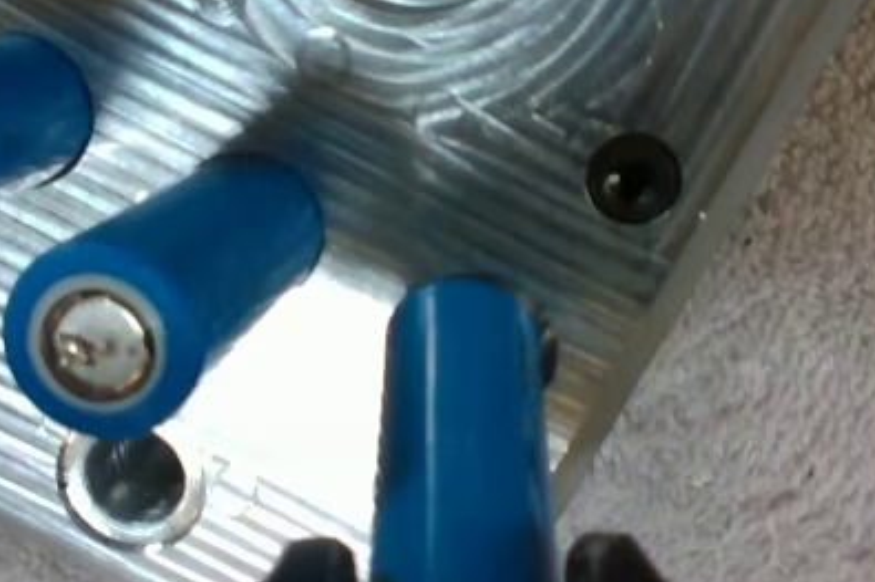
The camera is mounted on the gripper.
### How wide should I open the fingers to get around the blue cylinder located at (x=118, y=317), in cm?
1.6 centimetres.

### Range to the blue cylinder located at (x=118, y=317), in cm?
11.6 centimetres.

